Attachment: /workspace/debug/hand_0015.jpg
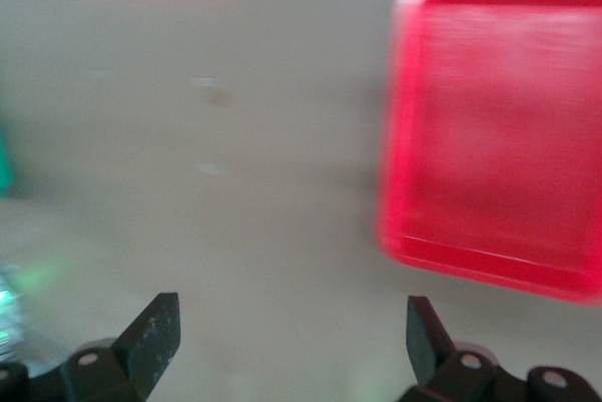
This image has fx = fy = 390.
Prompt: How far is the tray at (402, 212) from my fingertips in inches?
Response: 13.7 in.

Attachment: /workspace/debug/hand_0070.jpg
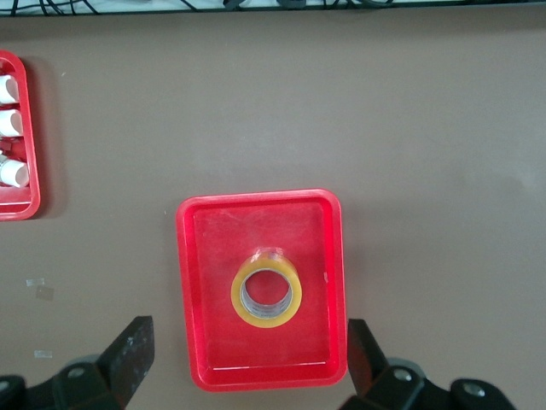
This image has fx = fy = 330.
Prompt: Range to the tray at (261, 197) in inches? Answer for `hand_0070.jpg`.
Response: 21.1 in.

